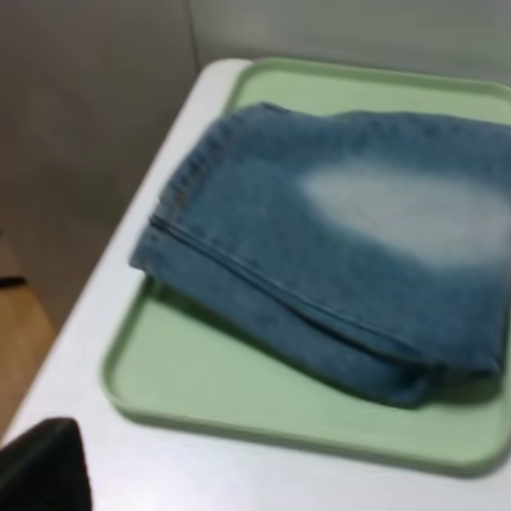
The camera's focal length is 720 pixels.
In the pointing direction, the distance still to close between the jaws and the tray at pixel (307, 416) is 26.1 centimetres.
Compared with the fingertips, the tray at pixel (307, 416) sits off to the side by 2.5 centimetres to the left.
